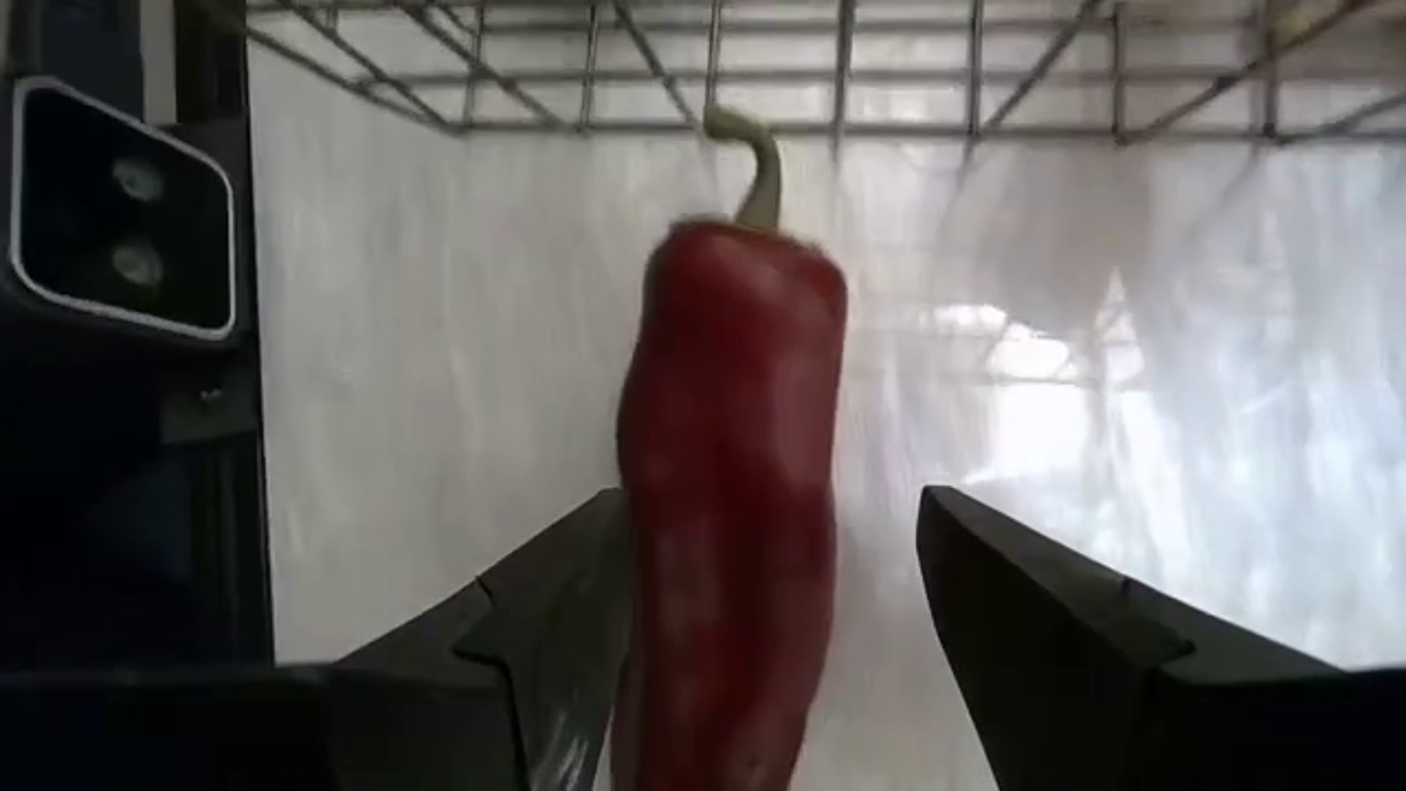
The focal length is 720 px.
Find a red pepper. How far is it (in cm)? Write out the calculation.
Position in the image: (730, 398)
Opposite edges: (617, 448), (830, 456)
Size in the image = √((830 − 617)² + (456 − 448)²) = 213 px
Actual size ≈ 3.4 cm
Distance from the camera = focal length × actual size / size in the image = 720 × 3.4 / 213 = 11.5 cm
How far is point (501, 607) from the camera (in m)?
0.069
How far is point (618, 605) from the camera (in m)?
0.093
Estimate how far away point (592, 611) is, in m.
0.081
